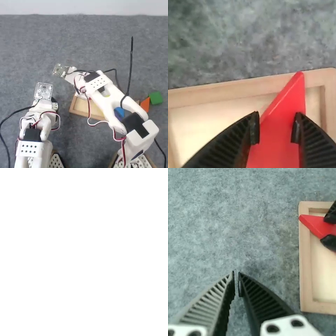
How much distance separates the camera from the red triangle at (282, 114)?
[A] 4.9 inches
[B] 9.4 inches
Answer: A
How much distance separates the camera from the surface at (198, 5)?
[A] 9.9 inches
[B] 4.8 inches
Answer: B
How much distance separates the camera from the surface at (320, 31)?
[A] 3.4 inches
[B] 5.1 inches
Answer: B
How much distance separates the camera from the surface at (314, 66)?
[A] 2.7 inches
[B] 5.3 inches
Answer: B
